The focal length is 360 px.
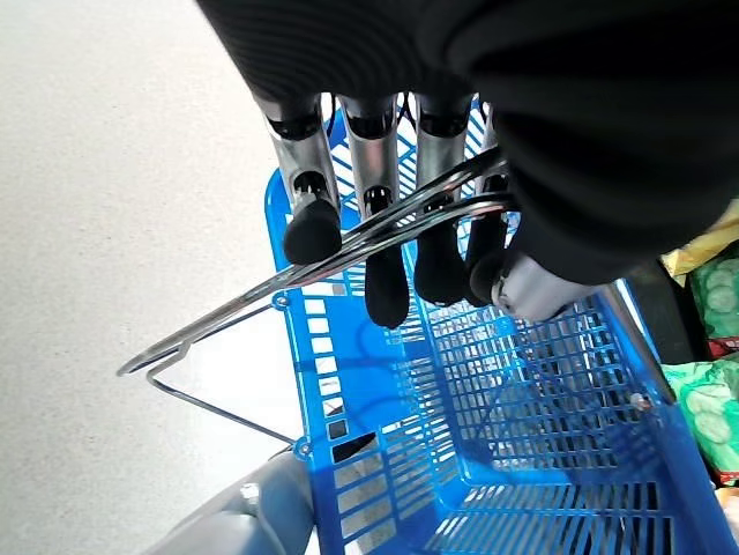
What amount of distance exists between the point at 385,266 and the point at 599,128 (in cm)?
8.6

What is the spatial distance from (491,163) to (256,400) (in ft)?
1.182

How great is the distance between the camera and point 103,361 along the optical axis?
38.2 cm

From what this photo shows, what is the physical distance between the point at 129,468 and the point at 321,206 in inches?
15.43

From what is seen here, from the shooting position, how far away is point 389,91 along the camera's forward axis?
7.4cm

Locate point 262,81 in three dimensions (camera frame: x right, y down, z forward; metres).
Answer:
(-0.024, -0.045, 0.076)

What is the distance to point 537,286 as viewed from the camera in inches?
3.50

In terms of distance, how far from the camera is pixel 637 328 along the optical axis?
0.179 m

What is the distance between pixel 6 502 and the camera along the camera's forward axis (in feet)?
1.110

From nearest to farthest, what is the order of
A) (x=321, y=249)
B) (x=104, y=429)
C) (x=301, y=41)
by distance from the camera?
(x=301, y=41)
(x=321, y=249)
(x=104, y=429)

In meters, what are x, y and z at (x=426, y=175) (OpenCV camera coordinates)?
(0.018, -0.044, 0.130)

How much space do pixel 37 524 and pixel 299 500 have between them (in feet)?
1.098

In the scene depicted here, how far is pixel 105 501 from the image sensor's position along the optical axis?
35.1 centimetres

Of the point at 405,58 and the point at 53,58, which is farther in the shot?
the point at 53,58

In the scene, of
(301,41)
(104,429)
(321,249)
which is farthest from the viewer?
(104,429)

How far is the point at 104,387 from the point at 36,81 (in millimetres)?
410

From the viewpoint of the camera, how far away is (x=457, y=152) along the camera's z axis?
0.121 meters

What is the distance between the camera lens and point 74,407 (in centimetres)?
36.7

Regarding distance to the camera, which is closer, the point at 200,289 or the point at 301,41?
the point at 301,41

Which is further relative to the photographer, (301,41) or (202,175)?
(202,175)

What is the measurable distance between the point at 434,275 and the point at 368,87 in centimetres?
7.2

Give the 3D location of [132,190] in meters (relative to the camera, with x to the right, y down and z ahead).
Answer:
(-0.294, -0.130, 0.435)

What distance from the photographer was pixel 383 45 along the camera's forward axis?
62 mm
